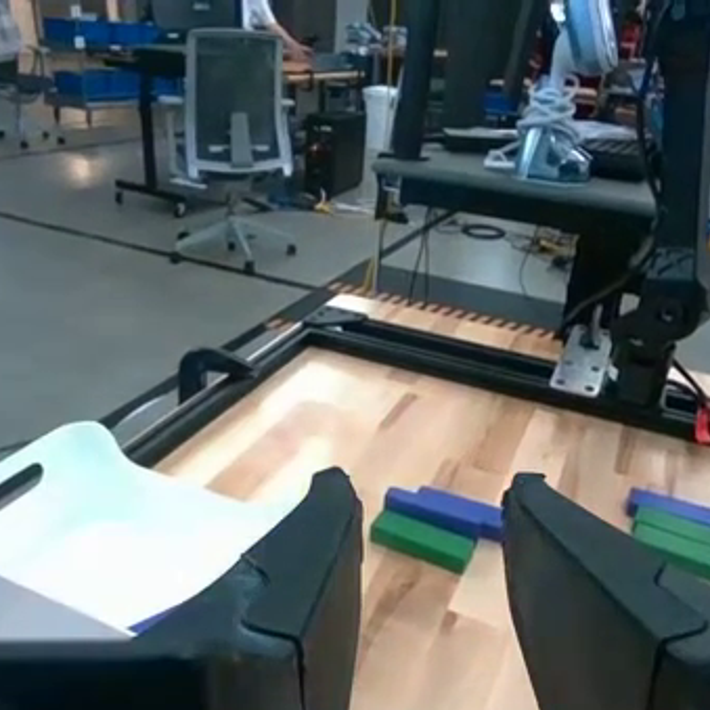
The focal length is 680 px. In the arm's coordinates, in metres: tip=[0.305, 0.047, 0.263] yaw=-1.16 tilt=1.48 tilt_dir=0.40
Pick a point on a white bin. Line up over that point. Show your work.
White bin: pixel (107, 543)
Spot straight below the gripper: below the picture
Error right in the picture ≈ -0.171 m
Error up in the picture ≈ 0.293 m
Picture right, in the arm's axes = (cos(yaw), sin(yaw)) = (cos(-1.16), sin(-1.16)) = (0.399, -0.917)
Picture up, in the arm's axes = (-sin(yaw), cos(yaw)) = (0.917, 0.399)
Move = error right × picture right + error up × picture up = -0.171 × (0.399, -0.917) + 0.293 × (0.917, 0.399) = (0.200, 0.274) m
Target = tip + move = (0.305, 0.047) + (0.200, 0.274) = (0.505, 0.321) m
Length of the move = √(0.200² + 0.274²) = 0.339 m
Lined up to begin with (within 0.02 m)? 0.339 ≥ 0.02, so no
